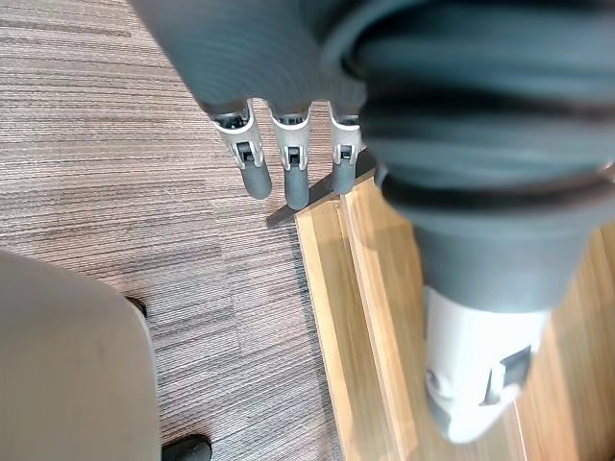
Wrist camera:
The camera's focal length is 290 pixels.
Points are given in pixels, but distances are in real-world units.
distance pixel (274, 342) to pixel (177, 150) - 41.0 centimetres.
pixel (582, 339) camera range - 25.8 centimetres.
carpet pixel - (144, 144)
